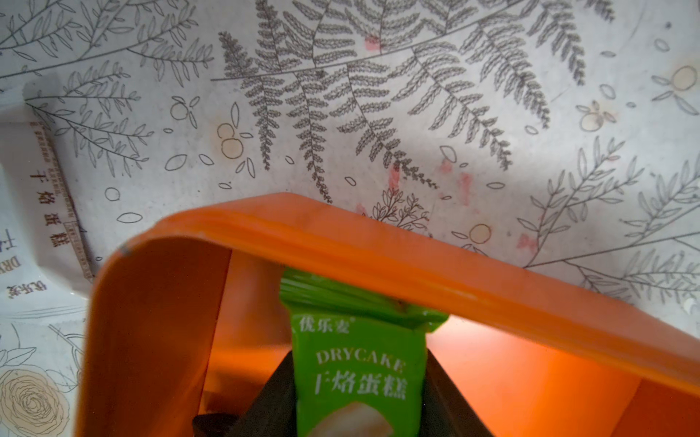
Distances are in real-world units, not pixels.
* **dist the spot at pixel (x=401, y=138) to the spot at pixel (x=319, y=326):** 7cm
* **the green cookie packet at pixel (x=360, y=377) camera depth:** 7cm
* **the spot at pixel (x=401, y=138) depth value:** 10cm
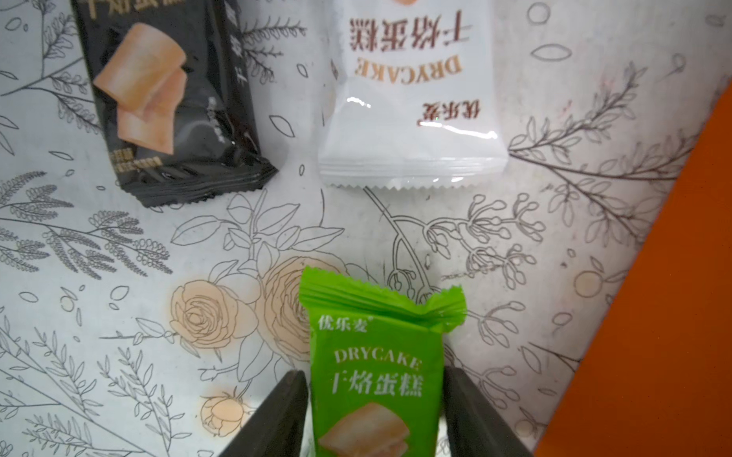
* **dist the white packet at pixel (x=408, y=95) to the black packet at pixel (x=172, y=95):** 7cm
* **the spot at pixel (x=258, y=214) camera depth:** 9cm
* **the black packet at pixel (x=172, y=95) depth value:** 8cm
